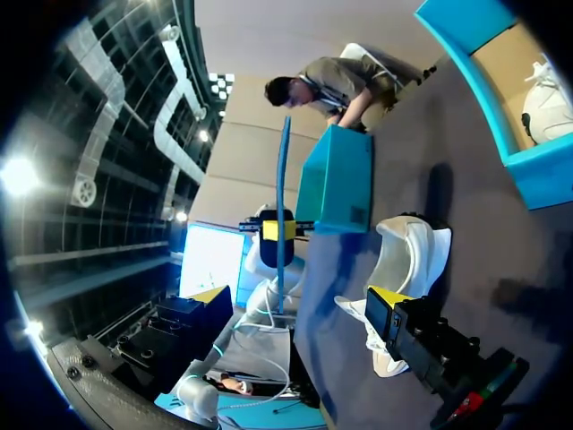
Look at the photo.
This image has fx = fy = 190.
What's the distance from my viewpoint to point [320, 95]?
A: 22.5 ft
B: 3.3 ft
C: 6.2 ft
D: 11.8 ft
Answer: B
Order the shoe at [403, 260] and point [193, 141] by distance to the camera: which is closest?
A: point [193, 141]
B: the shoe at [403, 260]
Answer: B
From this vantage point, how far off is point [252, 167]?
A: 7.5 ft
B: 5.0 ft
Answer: A
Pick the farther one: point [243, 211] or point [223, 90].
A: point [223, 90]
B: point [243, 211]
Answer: A
